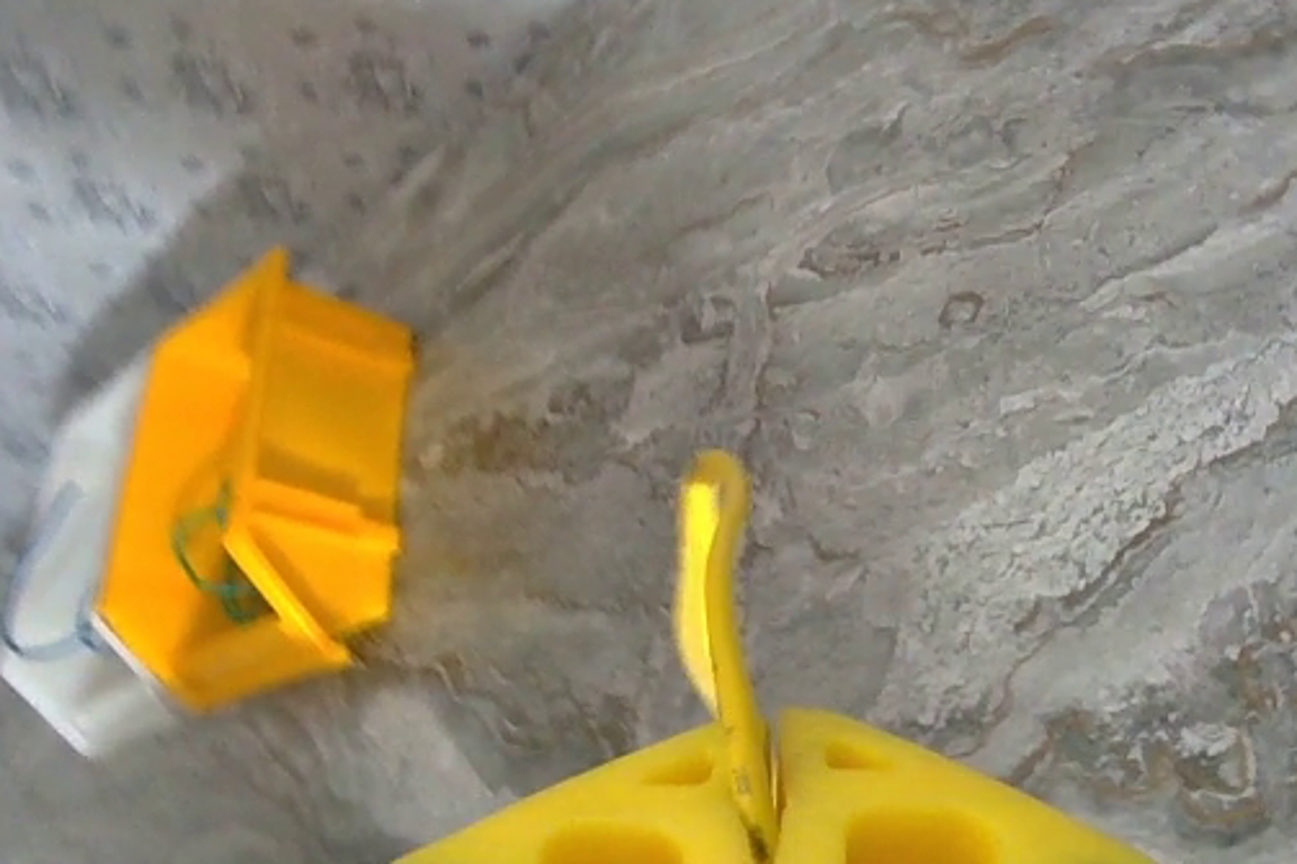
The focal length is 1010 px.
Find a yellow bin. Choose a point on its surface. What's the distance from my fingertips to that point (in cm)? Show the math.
Where the fingertips would meet: pixel (767, 766), depth ~ 9.3 cm
Yellow bin: pixel (251, 532), depth ~ 39.2 cm
Ahead = object depth - fingertip depth = 39.2 - 9.3 = 29.9 cm
Right of the fingertips ~ -19.9 cm
Down from the fingertips ~ 2.2 cm
Straight-line distance = sqrt(ahead**2 + right**2 + down**2) = sqrt(29.9**2 + (-19.9)**2 + 2.2**2) = 36.0 cm
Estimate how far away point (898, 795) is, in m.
0.074
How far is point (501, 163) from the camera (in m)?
0.504
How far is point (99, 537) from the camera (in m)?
0.556
